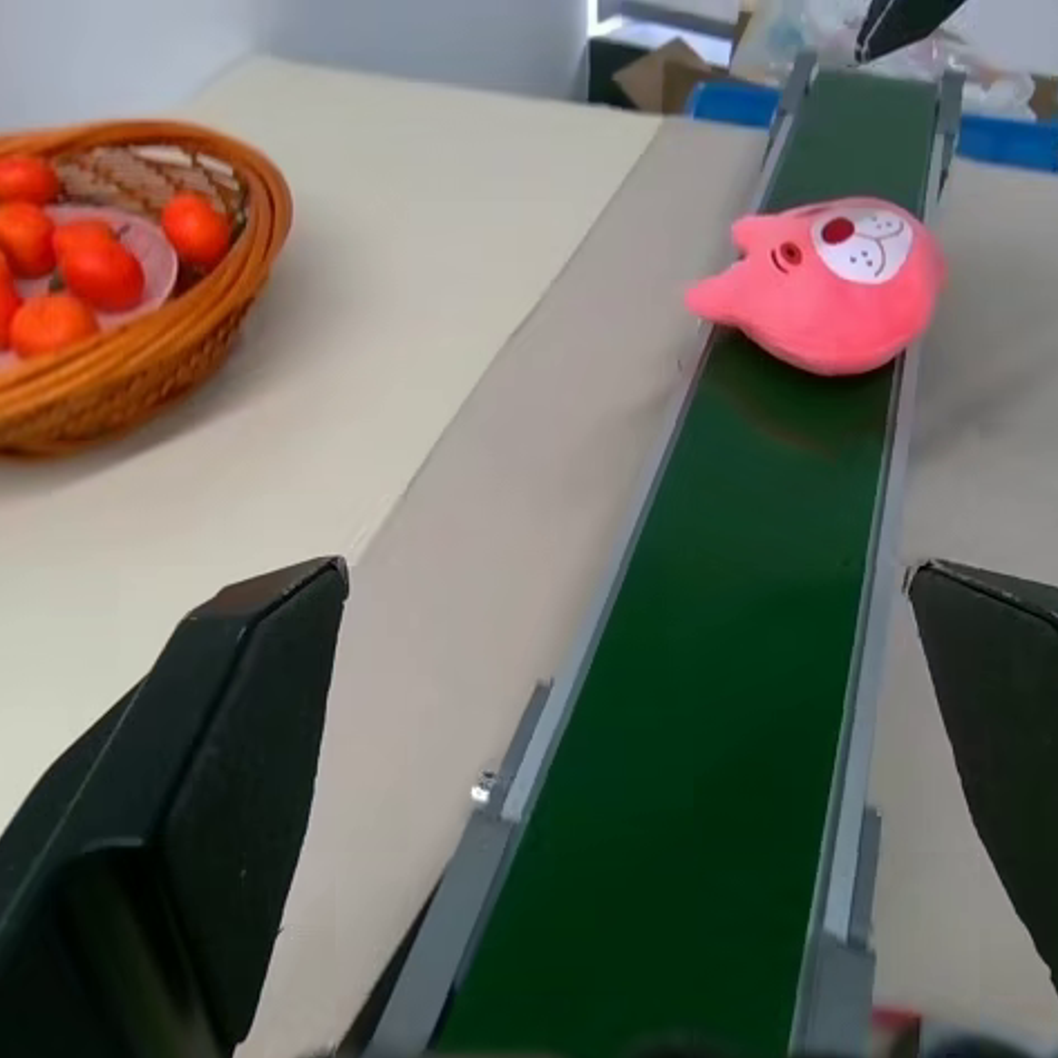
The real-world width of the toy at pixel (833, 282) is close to 92 millimetres.
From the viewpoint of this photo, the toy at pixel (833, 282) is 355 millimetres away.
